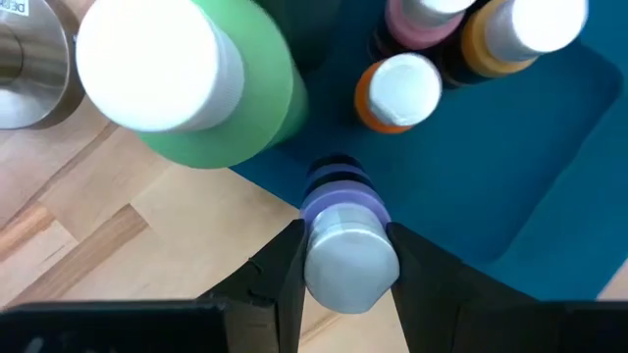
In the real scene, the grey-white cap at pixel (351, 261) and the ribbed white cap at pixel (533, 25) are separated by eleven centimetres, point to point.
